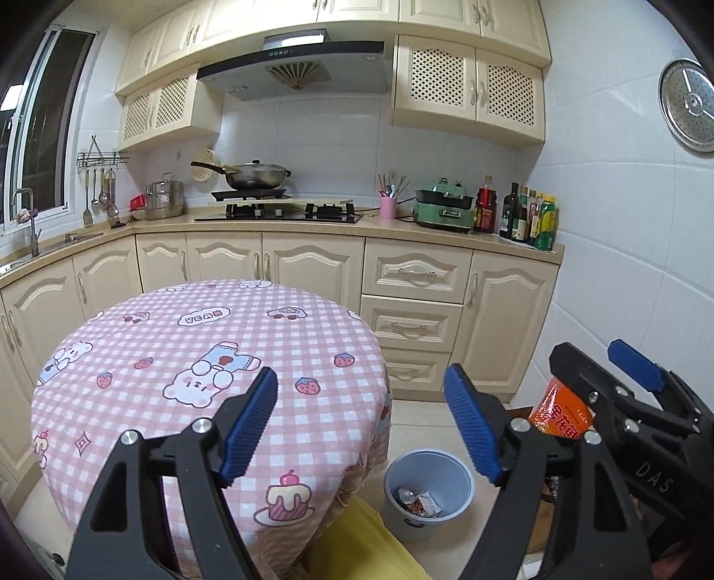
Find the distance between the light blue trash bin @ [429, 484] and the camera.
71.7 cm

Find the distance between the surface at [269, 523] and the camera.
14.2 cm

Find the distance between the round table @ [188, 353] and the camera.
31.6 cm

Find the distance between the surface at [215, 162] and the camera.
139.6 cm

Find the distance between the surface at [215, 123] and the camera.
127.5 cm

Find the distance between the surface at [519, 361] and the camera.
109.1 cm

